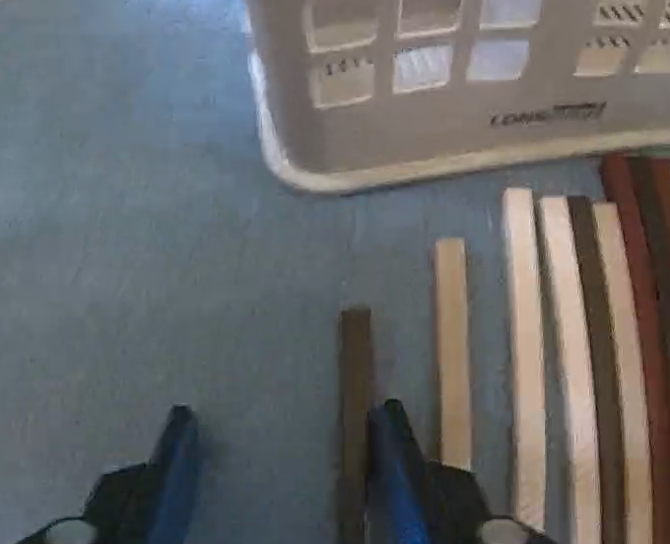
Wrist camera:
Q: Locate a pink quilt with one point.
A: This image doesn't seem to have a pink quilt in it.
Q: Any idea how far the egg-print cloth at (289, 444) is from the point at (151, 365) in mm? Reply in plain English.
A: This photo doesn't show any egg-print cloth.
